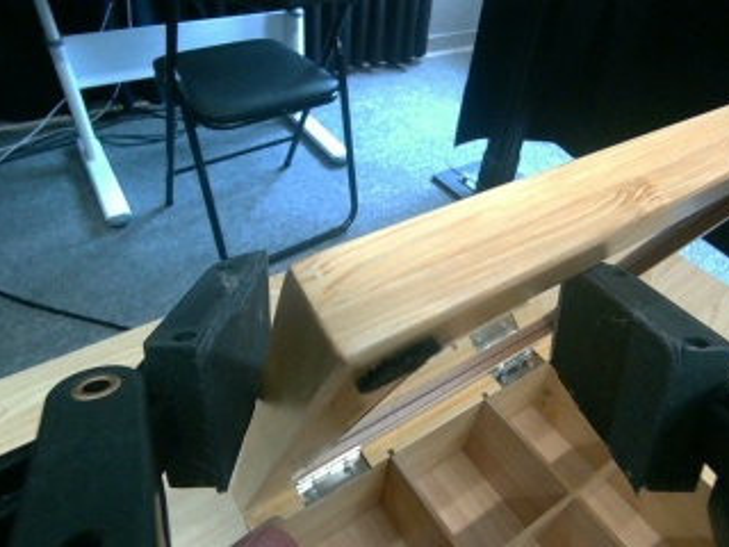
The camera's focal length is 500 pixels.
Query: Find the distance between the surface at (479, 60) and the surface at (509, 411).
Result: About 123.0 centimeters.
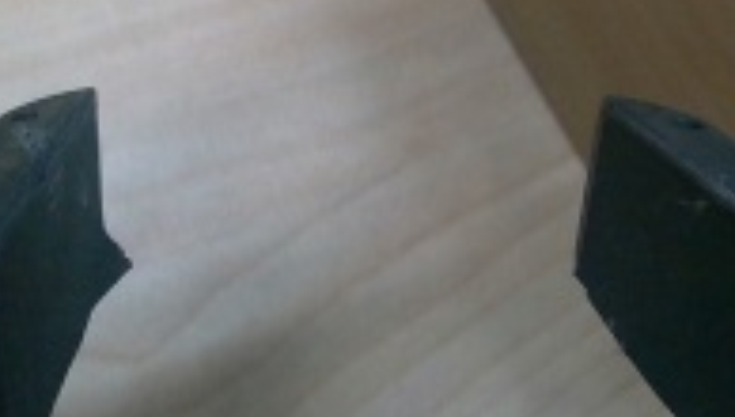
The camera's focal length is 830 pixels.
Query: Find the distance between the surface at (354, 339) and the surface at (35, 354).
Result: About 7.4 centimeters.
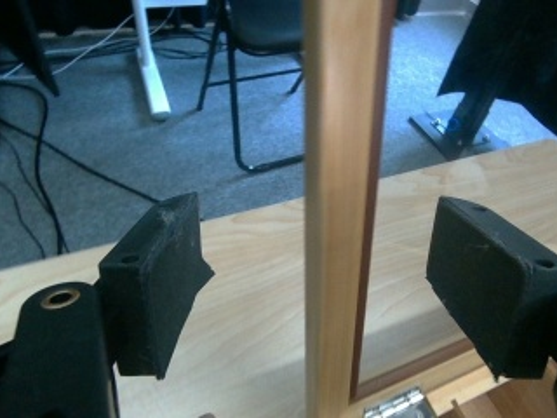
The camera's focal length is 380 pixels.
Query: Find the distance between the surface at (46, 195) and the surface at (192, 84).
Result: About 72.3 centimeters.
